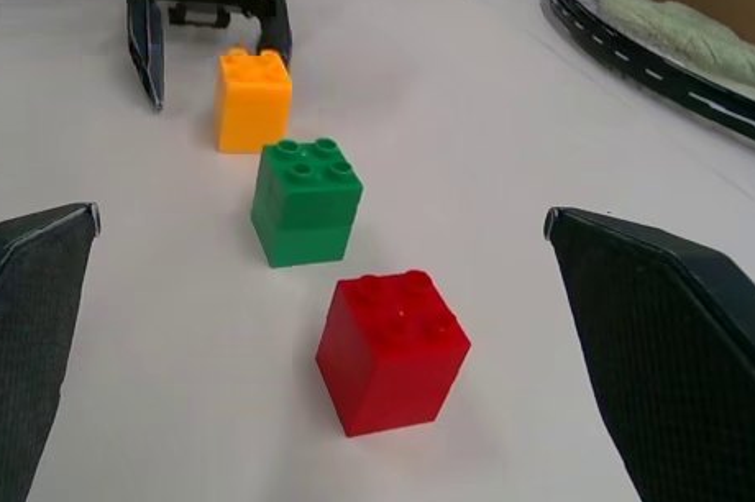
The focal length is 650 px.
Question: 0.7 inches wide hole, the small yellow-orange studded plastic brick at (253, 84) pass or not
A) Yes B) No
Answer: B

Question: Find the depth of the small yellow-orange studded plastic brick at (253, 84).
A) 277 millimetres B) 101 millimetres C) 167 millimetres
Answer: A

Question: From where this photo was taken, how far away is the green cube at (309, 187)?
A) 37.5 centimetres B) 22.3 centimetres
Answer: B

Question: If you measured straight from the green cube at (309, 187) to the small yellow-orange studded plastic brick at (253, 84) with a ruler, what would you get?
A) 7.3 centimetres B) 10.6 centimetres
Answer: A

